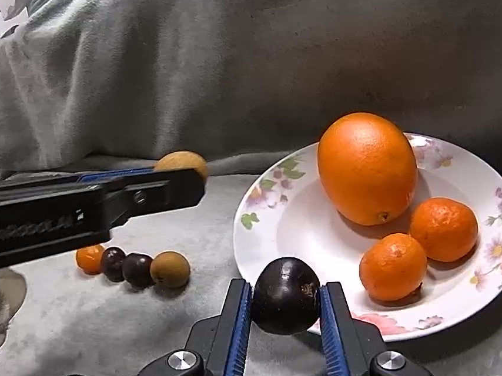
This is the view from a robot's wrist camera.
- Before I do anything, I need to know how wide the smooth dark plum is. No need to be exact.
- Around 2 cm across.
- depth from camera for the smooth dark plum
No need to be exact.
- Estimated at 11 cm.
